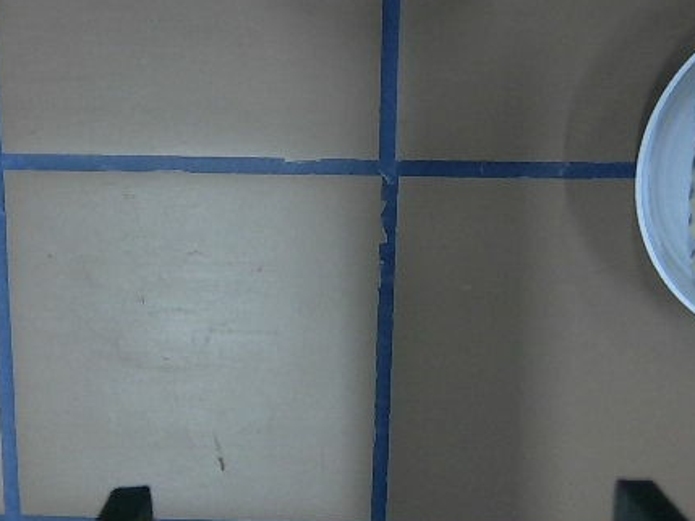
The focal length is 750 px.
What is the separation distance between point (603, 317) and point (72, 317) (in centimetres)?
33.2

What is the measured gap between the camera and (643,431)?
49.0 centimetres

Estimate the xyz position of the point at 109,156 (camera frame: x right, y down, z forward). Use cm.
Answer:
(-14.4, -6.3, 44.8)

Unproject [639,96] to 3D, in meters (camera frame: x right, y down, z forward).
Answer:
(0.172, -0.097, 0.447)

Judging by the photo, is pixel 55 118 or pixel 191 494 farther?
pixel 191 494

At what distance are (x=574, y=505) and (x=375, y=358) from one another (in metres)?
0.16

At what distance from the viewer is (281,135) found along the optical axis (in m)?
0.45

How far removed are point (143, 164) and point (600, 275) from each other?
0.943 ft

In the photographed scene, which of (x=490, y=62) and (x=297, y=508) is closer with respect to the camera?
(x=490, y=62)

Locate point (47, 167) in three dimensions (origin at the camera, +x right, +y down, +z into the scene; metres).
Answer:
(-0.182, -0.057, 0.449)

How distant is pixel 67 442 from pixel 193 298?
129 mm

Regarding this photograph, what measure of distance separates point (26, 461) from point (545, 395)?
337 millimetres

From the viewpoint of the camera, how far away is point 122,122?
0.44 meters

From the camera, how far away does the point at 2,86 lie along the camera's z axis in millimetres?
438

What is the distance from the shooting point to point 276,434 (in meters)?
0.49

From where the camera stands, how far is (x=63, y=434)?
48.5 centimetres

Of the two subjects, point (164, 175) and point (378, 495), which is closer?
point (164, 175)

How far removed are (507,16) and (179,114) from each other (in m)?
0.20

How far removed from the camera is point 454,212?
1.504 feet

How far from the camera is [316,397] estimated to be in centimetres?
48.2

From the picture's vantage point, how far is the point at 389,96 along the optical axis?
0.44 m
